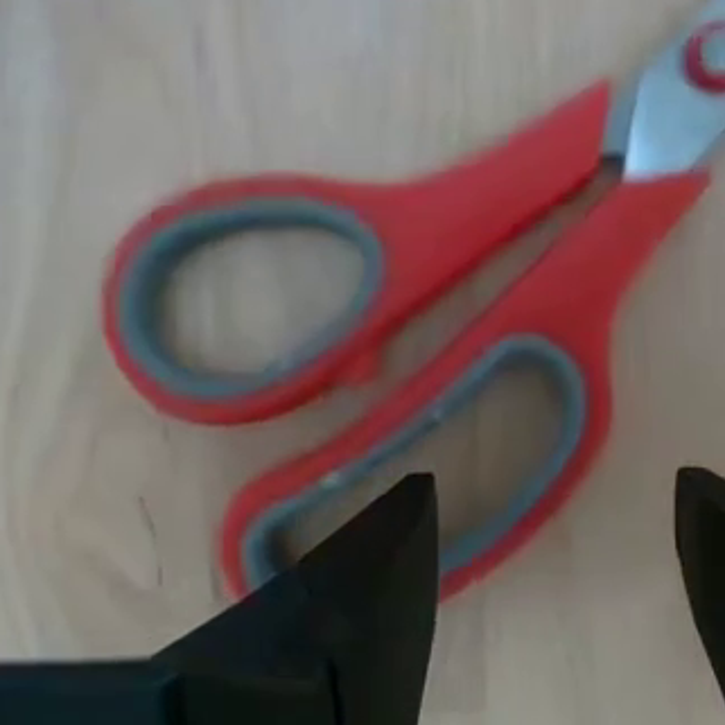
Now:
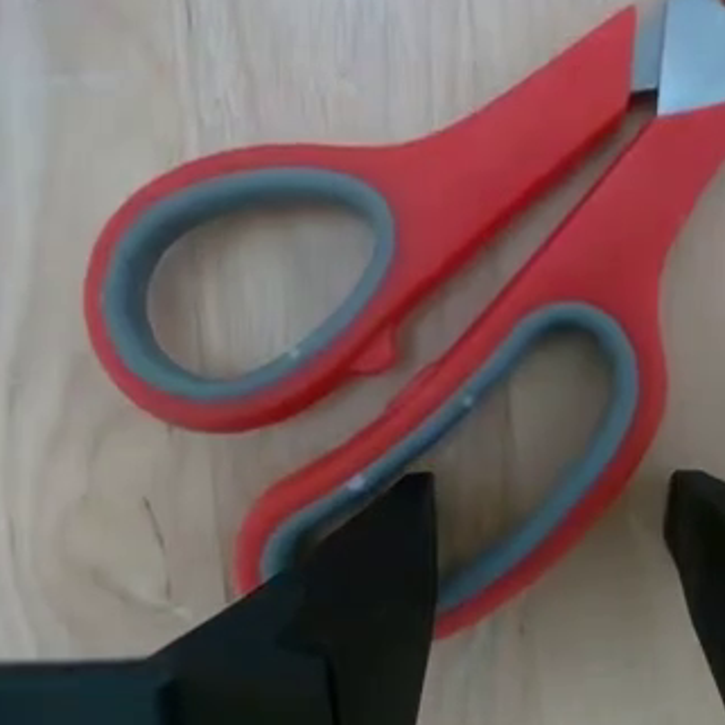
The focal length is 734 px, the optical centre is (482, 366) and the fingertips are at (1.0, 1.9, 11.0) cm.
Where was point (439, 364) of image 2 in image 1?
[413, 380]
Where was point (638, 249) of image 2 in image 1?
[593, 295]
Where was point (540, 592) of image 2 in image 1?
[493, 581]
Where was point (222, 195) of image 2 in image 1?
[229, 218]
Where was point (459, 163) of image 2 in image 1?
[445, 206]
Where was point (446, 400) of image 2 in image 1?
[418, 413]
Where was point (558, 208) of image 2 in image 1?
[529, 249]
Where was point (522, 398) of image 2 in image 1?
[486, 416]
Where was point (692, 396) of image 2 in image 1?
[633, 422]
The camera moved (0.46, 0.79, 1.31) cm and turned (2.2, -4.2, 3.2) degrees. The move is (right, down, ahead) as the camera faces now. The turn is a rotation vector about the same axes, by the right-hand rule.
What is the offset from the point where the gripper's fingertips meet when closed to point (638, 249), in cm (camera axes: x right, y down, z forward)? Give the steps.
In image 1: (593, 295)
Lens distortion: small
Without the rotation = (593, 295) rotated by (-2.2, 4.2, -3.2) degrees = (645, 315)
Shift in y = 315 - 249 = 66 px
Pixels from centre = 315 - 366 = -51 px
Depth = (focal length * move down - pixels from centre * move ahead) / shift = (734 * 0.79 - (-51) * 1.31) / 66 = (579.86 - (-66.81)) / 66 = 646.67 / 66 = 9.8 cm
Right of the camera = (x - centre x) * depth / focal length = (638 - 482) * 9.8 / 734 = 2.1 cm
Down from the camera = (y - centre y) * depth / focal length = (249 - 366) * 9.8 / 734 = -1.6 cm
From the fingertips = (right, down, depth) - fingertips = (2.1, -1.6, 9.8) - (1.0, 1.9, 11.0) = (1.1, -3.5, -1.2) cm
Between the fingers? no
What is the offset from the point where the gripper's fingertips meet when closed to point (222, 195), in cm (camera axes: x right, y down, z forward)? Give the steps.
In image 1: (229, 218)
Lens distortion: small
Without the rotation = (229, 218) rotated by (-2.2, 4.2, -3.2) degrees = (282, 262)
Shift in y = 262 - 195 = 67 px
Pixels from centre = 262 - 366 = -104 px
Depth = (focal length * move down - pixels from centre * move ahead) / shift = (734 * 0.79 - (-104) * 1.31) / 67 = (579.86 - (-136.24)) / 67 = 716.1 / 67 = 10.7 cm
Right of the camera = (x - centre x) * depth / focal length = (222 - 482) * 10.7 / 734 = -3.8 cm
Down from the camera = (y - centre y) * depth / focal length = (195 - 366) * 10.7 / 734 = -2.5 cm
From the fingertips = (right, down, depth) - fingertips = (-3.8, -2.5, 10.7) - (1.0, 1.9, 11.0) = (-4.8, -4.4, -0.3) cm
Between the fingers? no
